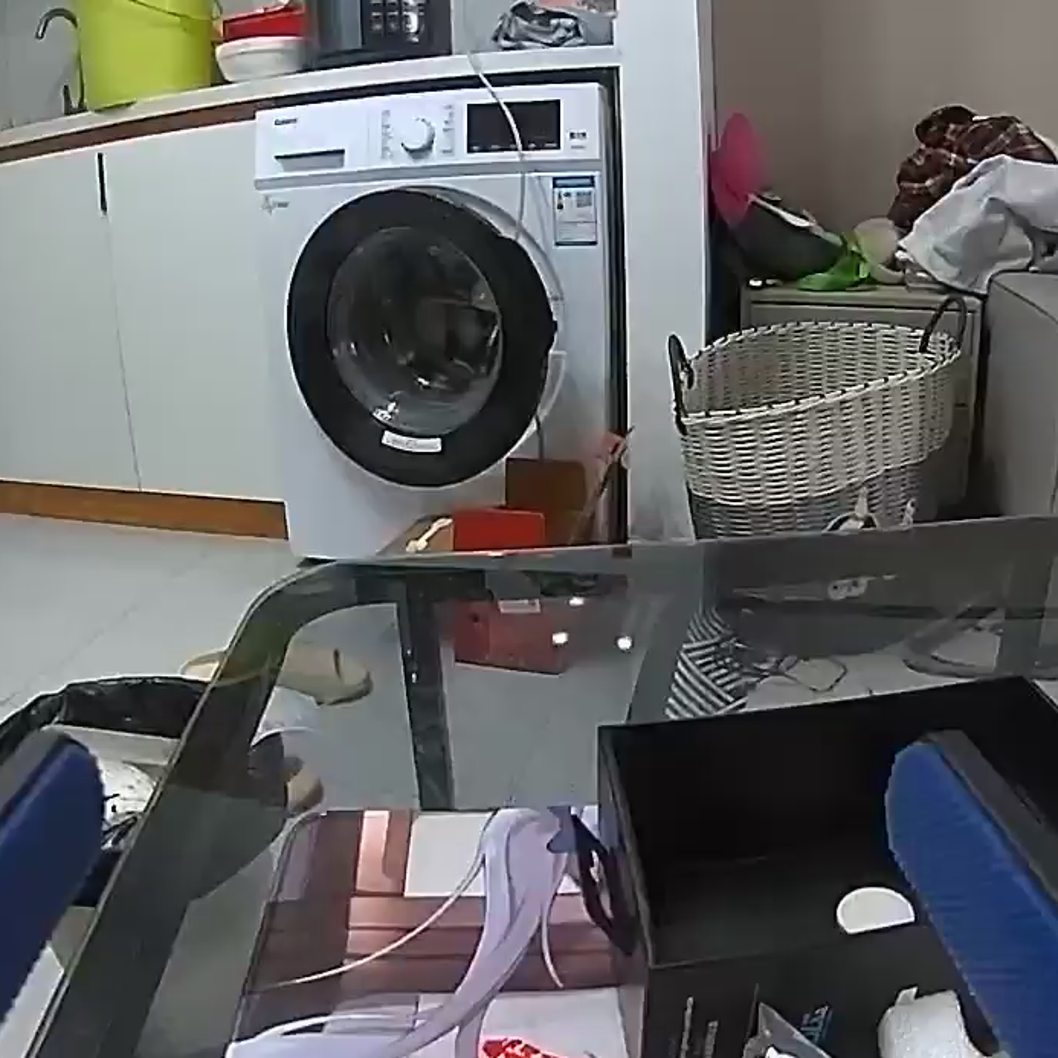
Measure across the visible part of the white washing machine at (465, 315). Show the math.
Physical size ≈ 58.1 cm
Edges: (269, 333), (614, 302)
Size in the image = √((614 - 269)² + (333 - 302)²) = 346 px
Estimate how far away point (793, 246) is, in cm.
155.5
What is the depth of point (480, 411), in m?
1.44
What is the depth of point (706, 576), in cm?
64.8
